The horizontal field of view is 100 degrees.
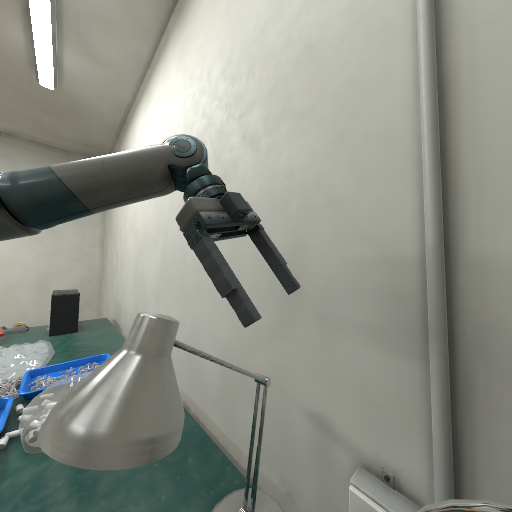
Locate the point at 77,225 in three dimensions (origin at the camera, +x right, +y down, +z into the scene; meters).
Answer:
(-2.257, -0.386, 2.690)

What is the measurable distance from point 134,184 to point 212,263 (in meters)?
0.172

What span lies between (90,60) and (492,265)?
2353mm

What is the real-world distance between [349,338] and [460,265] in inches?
8.05

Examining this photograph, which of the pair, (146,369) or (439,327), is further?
(439,327)

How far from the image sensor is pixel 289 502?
1.565 feet

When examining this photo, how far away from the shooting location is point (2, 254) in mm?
2267

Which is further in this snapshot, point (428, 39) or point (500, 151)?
point (428, 39)

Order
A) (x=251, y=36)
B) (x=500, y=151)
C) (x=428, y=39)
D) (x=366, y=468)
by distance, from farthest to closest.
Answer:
(x=251, y=36), (x=366, y=468), (x=428, y=39), (x=500, y=151)

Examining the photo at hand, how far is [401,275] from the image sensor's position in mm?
339

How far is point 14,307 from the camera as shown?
7.580ft

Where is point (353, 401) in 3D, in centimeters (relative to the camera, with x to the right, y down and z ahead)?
(17.6, 26.3, 38.5)

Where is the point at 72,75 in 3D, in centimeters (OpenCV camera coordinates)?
(-138.9, -136.6, 161.0)

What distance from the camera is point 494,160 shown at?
270 millimetres

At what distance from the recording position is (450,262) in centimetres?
29.7

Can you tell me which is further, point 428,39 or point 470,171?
point 428,39

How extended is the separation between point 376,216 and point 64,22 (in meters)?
2.081

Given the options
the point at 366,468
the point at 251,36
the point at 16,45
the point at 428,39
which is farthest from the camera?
the point at 16,45

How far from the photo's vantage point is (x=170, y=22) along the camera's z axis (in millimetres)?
1233

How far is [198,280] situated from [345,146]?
26.08 inches

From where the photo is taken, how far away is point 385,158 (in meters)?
0.364

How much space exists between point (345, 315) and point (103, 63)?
2.236 m

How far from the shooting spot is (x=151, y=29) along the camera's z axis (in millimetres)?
1294
